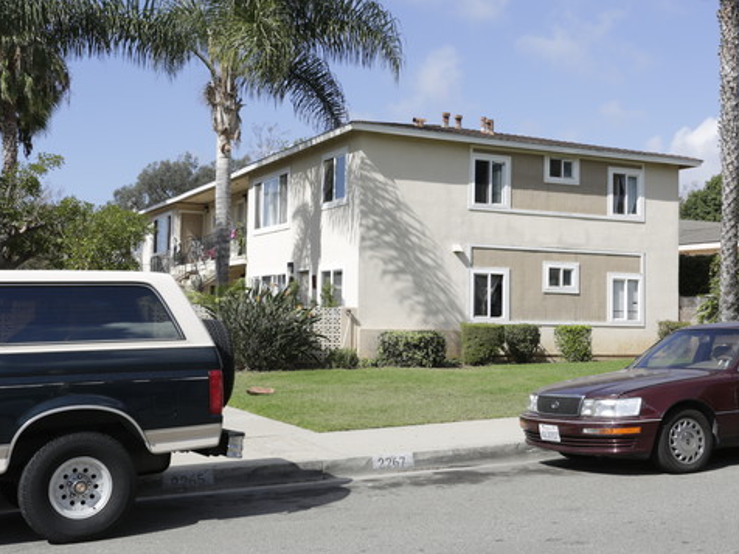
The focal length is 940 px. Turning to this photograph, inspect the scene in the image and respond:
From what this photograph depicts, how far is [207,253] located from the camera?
3156cm

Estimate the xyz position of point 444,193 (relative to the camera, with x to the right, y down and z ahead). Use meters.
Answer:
(1.92, -2.14, 23.99)

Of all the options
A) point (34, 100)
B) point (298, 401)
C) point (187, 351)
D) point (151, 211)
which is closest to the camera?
point (187, 351)

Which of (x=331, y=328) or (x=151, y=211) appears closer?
(x=331, y=328)

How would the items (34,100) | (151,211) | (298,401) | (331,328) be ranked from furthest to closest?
(151,211)
(34,100)
(331,328)
(298,401)

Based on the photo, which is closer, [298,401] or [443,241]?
[298,401]

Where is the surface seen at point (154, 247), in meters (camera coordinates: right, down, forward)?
(-9.26, -1.28, 40.94)

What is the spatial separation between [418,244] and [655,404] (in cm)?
1486

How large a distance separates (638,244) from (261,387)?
13823mm

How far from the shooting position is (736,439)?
9345 mm

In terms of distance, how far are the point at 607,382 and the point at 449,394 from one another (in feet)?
20.4

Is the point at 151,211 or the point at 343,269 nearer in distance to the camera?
the point at 343,269

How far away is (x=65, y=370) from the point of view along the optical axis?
6.78m

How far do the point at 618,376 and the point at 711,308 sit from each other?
17.9 metres

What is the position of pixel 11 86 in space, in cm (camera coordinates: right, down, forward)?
(-1060, -567, 2820)

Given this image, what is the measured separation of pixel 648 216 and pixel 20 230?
17713mm

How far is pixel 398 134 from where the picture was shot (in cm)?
2304

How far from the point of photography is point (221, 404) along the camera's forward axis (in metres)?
7.33

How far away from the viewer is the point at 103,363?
689 centimetres

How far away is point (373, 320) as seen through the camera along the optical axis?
903 inches

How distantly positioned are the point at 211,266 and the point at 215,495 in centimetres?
2357

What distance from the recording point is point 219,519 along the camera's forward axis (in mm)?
7623

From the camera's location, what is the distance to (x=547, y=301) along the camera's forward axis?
25.1 m
